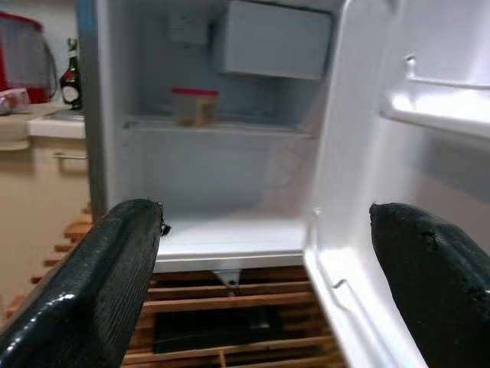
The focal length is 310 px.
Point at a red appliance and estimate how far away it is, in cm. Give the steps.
Location: (26, 57)
Edges: (27, 18), (27, 93)
Size in the image = 93 − 18 = 75 px
True size ≈ 20.4 cm
Distance from the camera = focal length × true size ÷ size in the image = 310 × 20.4 ÷ 75 = 84.3 cm
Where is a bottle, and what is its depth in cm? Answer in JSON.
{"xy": [70, 86], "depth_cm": 95.4}
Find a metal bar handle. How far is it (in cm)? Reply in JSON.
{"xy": [60, 156], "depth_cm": 83.7}
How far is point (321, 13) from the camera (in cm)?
51.4
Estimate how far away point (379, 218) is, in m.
0.096
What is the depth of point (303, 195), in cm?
64.1
